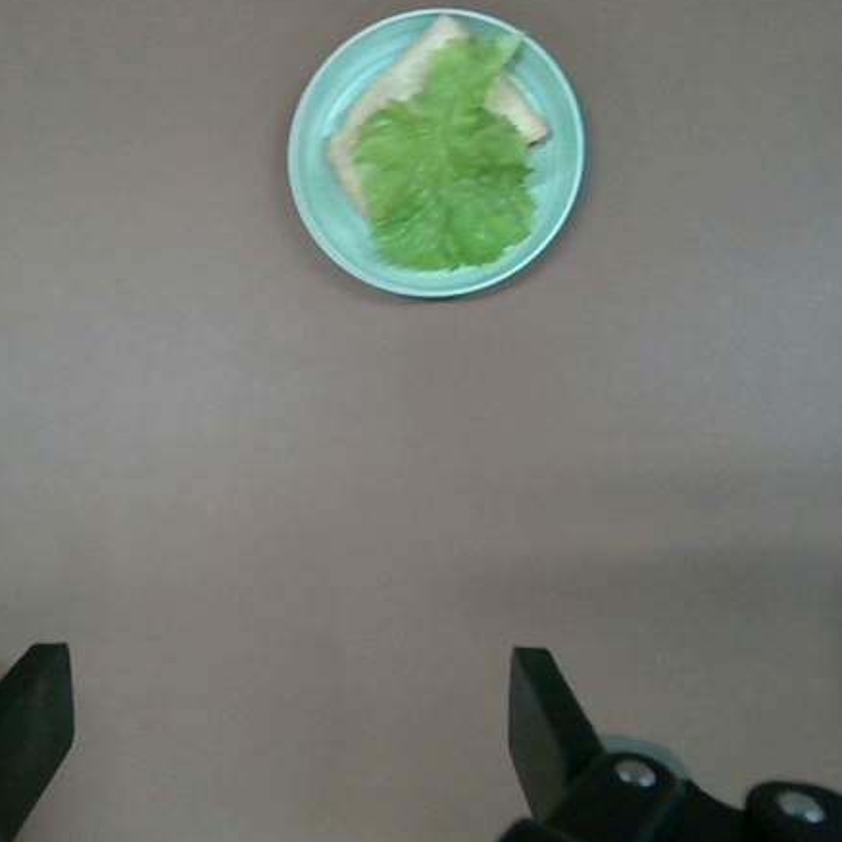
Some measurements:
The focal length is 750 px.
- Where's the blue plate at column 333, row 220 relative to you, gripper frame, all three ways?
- 7 mm to the right, 162 mm up and 367 mm forward from the fingertips.
